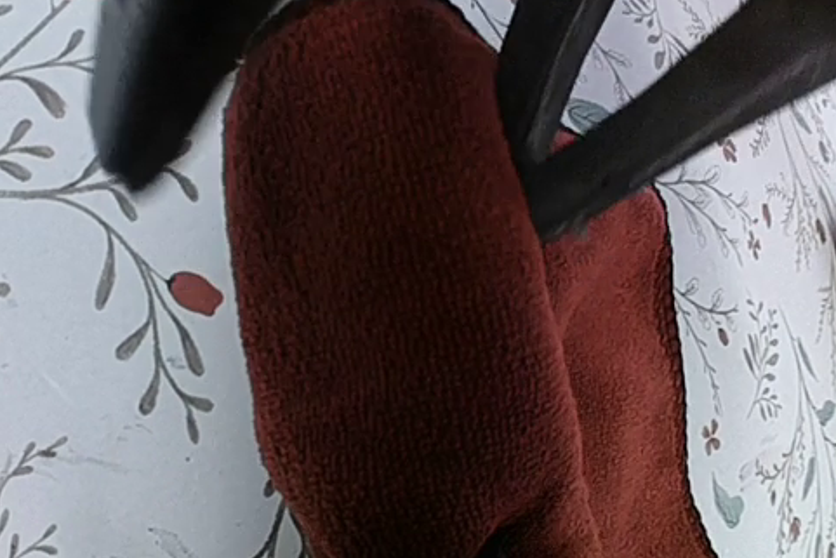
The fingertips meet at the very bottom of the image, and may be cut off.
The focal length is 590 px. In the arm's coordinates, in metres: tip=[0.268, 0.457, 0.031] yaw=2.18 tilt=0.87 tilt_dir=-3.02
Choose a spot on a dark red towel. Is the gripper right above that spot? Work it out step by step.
Dark red towel: pixel (463, 381)
Going straight down, the gripper lands at: (417, 554)
Gap right in the image: about -0.007 m (as if seen from straight overhead; perspective puts the point's pixel right of the landing spot)
Gap up in the image: about 0.028 m
Image right, in the arm's axes = (cos(yaw), sin(yaw)) = (cos(2.18), sin(2.18)) = (-0.572, 0.820)
Image up, in the arm's axes = (-sin(yaw), cos(yaw)) = (-0.820, -0.572)
Move = gap right * image right + gap up * image up = -0.007 * (-0.572, 0.820) + 0.028 * (-0.820, -0.572) = (-0.019, -0.022) m
Target = tip + move = (0.268, 0.457) + (-0.019, -0.022) = (0.249, 0.435) m
Distance to move = sqrt((-0.019)^2 + (-0.022)^2) = 0.029 m
Lined up (within 0.02 m)? 0.029 >= 0.02, so no
